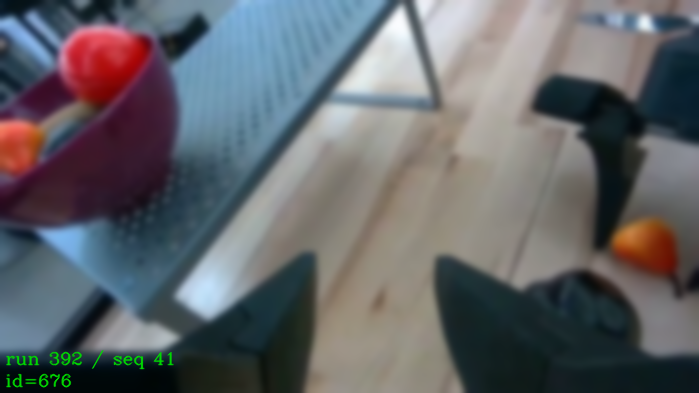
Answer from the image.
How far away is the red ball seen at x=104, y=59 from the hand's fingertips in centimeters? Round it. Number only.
23
